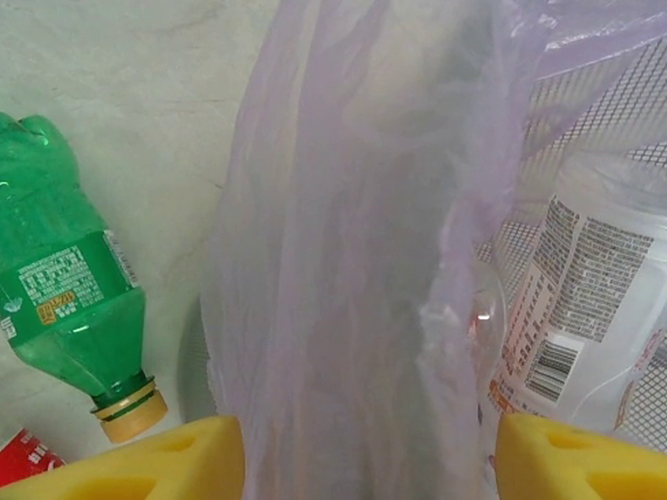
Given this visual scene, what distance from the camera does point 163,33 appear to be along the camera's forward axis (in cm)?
34.0

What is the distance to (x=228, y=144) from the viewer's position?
0.35m

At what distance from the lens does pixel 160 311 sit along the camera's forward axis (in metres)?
0.32

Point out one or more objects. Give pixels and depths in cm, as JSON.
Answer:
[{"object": "white label", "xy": [606, 295], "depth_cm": 21.5}, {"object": "green bottle", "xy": [51, 273], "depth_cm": 24.3}]

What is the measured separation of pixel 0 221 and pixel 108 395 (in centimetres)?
9.4

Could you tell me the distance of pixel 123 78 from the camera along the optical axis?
0.33 meters

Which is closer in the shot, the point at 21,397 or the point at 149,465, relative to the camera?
the point at 149,465

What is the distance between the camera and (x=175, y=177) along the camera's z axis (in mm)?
330

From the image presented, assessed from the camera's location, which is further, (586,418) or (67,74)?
(67,74)

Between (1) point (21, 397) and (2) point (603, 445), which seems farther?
(1) point (21, 397)

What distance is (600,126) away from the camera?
213mm

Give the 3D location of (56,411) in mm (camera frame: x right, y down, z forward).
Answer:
(-142, 83, 286)

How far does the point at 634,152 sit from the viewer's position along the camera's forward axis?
0.703 feet

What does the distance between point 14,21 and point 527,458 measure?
1.133ft

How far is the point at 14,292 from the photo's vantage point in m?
0.24

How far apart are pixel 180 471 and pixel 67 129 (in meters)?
0.29

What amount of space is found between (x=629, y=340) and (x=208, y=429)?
196 millimetres

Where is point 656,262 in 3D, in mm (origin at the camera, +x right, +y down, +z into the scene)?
(128, 5, 205)
